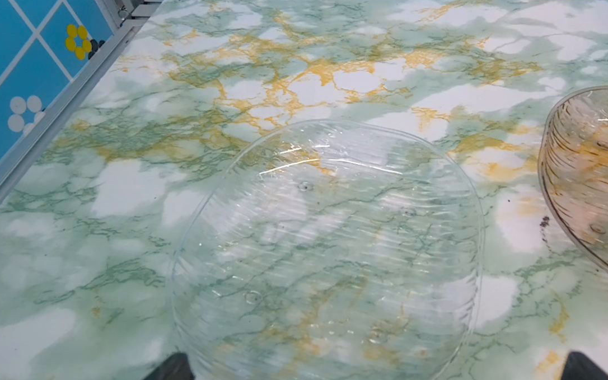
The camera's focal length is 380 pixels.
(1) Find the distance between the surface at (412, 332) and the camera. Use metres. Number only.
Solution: 0.177
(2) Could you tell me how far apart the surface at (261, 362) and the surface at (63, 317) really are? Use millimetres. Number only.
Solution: 106
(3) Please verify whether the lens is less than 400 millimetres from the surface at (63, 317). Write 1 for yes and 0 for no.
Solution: 1
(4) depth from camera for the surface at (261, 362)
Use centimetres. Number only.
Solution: 18.3
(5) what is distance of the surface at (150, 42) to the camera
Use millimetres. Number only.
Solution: 378
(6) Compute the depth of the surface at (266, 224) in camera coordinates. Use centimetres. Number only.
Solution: 22.8
